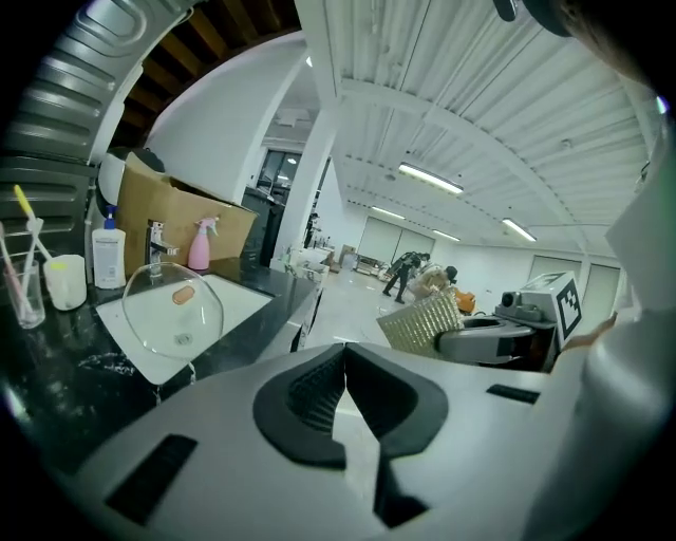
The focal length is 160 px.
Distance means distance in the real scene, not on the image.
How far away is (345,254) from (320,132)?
343.3 cm

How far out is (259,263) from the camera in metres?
1.66

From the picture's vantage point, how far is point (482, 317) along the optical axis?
16.5 cm

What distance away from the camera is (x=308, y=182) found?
1675mm

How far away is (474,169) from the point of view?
1.93 metres

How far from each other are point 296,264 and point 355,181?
12.395 feet

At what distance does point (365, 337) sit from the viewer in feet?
6.38

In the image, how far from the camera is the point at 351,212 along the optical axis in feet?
15.21

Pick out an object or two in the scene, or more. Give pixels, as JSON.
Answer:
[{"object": "glass pot lid", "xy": [172, 310]}]

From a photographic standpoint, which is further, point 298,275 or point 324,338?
point 324,338

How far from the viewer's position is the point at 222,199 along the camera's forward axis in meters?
0.61

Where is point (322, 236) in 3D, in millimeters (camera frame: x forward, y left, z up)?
(4773, 553, 898)

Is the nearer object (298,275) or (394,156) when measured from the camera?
(298,275)

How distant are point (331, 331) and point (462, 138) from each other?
3079mm

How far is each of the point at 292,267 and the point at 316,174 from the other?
44.72 inches

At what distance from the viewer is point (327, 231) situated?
15.554 ft

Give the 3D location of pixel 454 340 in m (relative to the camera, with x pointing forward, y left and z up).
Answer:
(0.124, -0.108, -0.071)

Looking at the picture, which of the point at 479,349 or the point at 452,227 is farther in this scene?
the point at 452,227
